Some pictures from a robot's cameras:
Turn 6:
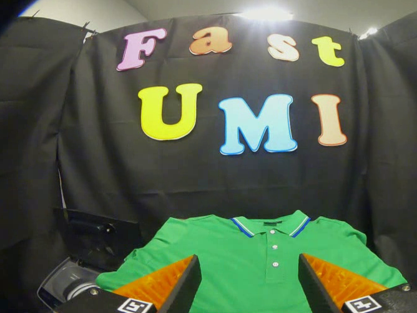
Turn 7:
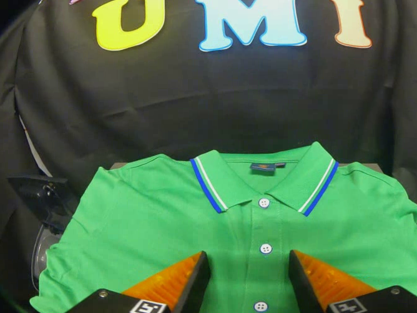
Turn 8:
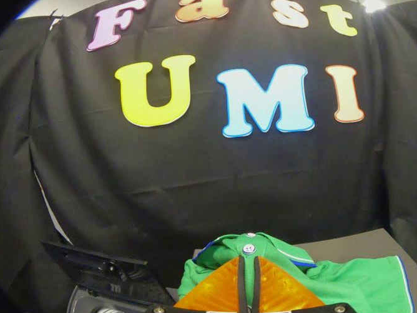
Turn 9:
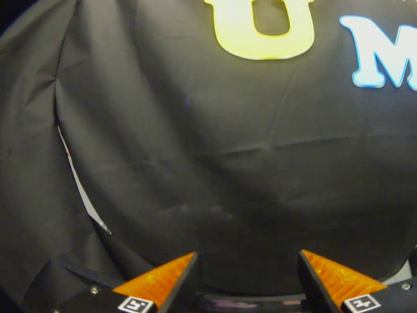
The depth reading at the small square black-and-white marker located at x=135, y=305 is 6.7 cm.
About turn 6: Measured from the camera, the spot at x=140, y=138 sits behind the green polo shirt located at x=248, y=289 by 78.6 cm.
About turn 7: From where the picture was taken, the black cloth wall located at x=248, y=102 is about 68.6 cm away.
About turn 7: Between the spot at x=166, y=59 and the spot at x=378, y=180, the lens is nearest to the spot at x=378, y=180.
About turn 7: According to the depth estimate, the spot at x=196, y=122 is 75.7 cm from the camera.
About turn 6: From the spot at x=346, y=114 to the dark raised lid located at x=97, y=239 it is 116.9 cm.
